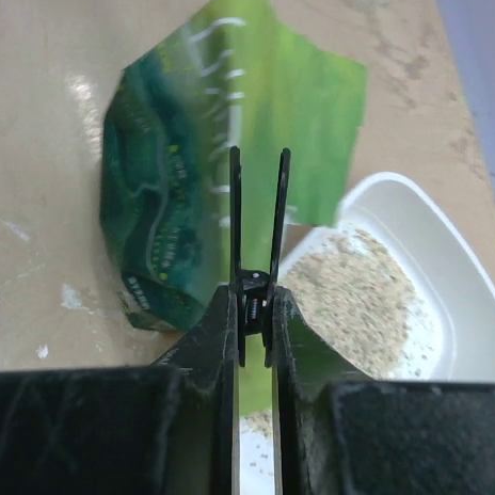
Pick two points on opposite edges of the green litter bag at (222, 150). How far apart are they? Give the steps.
Physical size ≈ 20.7 cm
Edge pixels: (107, 245), (337, 57)
Size in the image = √((337 - 107)² + (245 - 57)²) = 297 px
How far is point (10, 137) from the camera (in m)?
0.346
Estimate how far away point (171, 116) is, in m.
0.245
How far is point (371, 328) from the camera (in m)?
0.468
